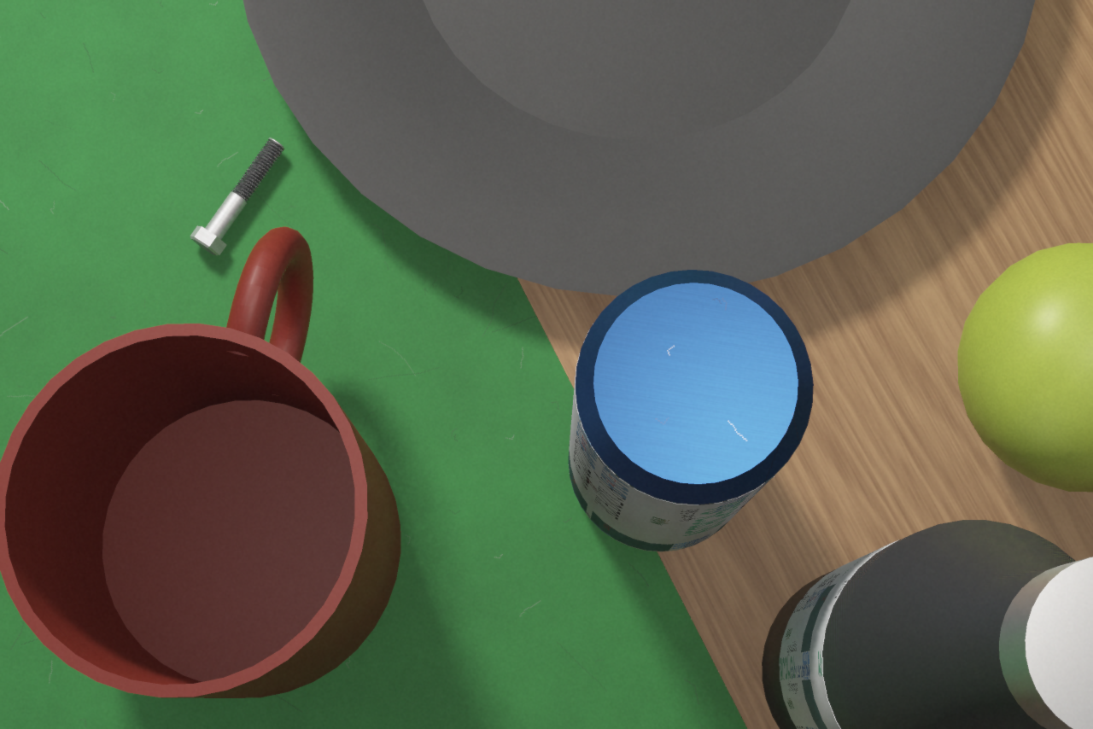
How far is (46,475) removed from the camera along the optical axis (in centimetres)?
45.4

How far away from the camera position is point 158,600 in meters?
0.514

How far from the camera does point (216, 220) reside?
53.1 centimetres

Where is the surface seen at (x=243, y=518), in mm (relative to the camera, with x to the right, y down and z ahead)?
(-88, 45, 518)

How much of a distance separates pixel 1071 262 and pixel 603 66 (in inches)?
6.01

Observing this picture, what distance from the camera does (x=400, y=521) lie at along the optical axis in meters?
0.522

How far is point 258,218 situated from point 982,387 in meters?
0.218

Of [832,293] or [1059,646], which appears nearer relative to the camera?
[1059,646]

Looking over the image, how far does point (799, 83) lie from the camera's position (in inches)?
21.32

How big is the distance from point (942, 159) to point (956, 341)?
54 mm

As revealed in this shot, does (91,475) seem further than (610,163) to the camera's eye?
No

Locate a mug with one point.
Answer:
(200,504)

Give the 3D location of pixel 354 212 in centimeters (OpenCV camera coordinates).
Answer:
(-5.8, -4.6, 54.0)

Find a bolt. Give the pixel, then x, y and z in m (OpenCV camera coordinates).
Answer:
(236, 200), at (-0.092, -0.049, 0.533)

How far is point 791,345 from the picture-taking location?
395 millimetres

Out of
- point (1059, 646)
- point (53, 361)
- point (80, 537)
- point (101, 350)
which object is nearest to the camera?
point (1059, 646)

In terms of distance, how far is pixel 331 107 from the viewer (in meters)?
0.528

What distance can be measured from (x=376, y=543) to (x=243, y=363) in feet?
0.192

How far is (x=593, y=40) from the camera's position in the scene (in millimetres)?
545
